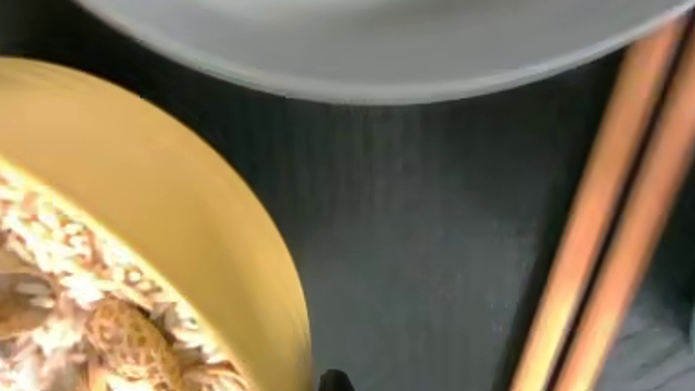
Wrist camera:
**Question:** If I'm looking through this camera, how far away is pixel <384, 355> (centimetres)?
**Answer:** 17.8 centimetres.

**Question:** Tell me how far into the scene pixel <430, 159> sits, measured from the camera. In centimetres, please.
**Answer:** 15.3 centimetres.

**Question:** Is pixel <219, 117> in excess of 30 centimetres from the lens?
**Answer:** No.

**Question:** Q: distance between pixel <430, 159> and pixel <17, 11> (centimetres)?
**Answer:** 10.8 centimetres.

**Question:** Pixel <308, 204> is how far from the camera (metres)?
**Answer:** 0.158 metres.

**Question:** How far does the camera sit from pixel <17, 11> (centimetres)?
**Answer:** 13.7 centimetres.

